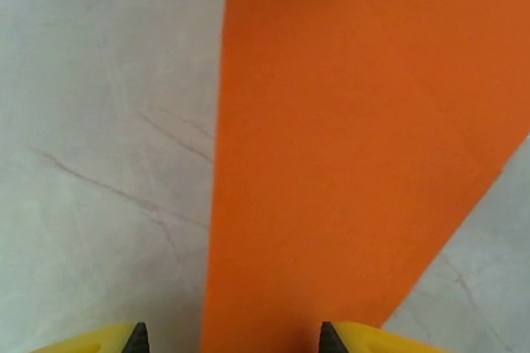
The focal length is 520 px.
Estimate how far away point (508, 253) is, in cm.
10.9
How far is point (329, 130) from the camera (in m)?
0.111
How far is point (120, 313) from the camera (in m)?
0.104
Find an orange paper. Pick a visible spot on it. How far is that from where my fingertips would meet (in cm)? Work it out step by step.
Where the fingertips would meet: at (234, 349), depth ≈ 9.3 cm
Orange paper: at (383, 89), depth ≈ 11.3 cm
Forward = object depth − fingertip depth = 11.3 − 9.3 = 2.0 cm
Right of the fingertips ≈ 3.3 cm
Down from the fingertips ≈ -4.9 cm
Straight-line distance = √(forward² + right² + down²) = √(2.0² + 3.3² + (-4.9)²) = 6.2 cm
